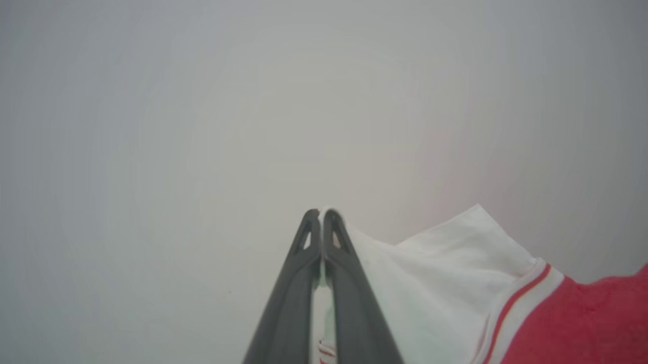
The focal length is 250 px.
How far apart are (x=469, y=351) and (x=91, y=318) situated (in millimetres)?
480

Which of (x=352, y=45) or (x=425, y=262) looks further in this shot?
(x=352, y=45)

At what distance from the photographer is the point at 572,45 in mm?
322

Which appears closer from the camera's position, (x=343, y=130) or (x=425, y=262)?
(x=425, y=262)

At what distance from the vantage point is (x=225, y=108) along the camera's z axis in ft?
1.058

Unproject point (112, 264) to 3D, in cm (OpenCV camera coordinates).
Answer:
(-28.6, 9.8, 32.2)

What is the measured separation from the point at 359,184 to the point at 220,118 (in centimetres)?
20.4

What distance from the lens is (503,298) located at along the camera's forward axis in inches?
10.43

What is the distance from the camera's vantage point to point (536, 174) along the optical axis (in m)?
0.342

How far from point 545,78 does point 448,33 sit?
149 millimetres

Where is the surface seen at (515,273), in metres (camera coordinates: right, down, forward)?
(0.217, 0.092, 0.275)

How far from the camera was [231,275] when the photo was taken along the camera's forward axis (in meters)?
0.337

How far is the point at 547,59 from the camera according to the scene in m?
0.324

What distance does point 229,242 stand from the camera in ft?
1.085

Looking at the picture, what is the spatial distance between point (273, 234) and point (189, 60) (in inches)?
9.85

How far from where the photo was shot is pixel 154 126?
1.028 ft

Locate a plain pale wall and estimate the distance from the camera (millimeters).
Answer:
(192, 101), 317 millimeters
